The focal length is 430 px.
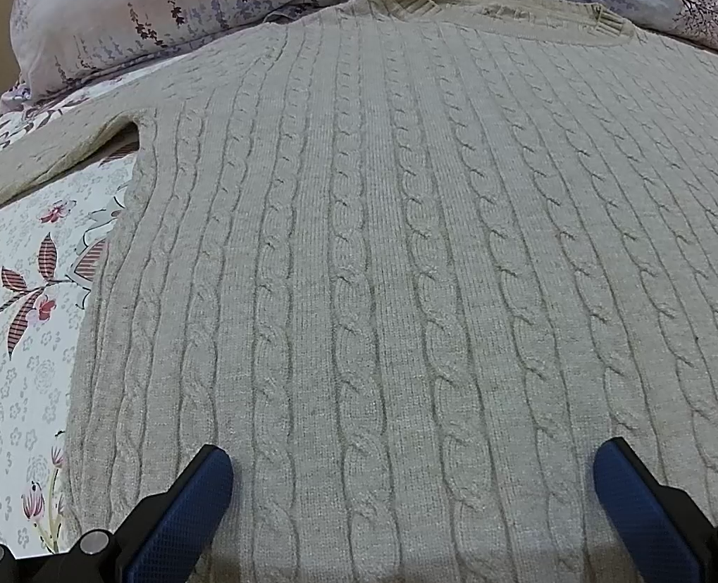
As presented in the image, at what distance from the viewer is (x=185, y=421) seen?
119 millimetres

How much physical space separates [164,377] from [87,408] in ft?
0.11

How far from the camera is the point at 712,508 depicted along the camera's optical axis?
79 mm

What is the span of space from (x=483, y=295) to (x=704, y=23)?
0.45 metres

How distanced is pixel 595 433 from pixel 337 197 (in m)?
0.12

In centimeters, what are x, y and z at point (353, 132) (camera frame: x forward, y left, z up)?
(19.7, 0.4, 7.5)

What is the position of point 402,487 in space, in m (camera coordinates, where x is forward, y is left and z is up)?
(0.101, -0.010, -0.049)

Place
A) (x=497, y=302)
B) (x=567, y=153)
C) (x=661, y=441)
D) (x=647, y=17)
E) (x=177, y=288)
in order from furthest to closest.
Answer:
(x=647, y=17) > (x=567, y=153) > (x=177, y=288) > (x=497, y=302) > (x=661, y=441)

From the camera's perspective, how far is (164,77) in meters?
0.28

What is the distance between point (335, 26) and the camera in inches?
11.82

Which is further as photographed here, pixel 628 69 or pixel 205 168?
pixel 628 69

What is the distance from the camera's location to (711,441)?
0.297 feet

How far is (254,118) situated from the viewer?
216 mm

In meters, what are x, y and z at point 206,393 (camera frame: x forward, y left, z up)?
(0.124, 0.047, -0.030)

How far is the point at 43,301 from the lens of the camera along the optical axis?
0.556ft

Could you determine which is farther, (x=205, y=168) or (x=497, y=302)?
(x=205, y=168)

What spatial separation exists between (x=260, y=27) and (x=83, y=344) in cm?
29.1

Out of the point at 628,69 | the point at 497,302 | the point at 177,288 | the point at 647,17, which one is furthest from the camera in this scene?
the point at 647,17

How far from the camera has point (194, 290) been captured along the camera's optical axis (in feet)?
0.49

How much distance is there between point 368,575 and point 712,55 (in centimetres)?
47.4

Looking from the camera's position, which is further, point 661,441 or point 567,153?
point 567,153

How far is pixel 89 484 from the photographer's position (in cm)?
10.9

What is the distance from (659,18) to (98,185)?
1.652 feet
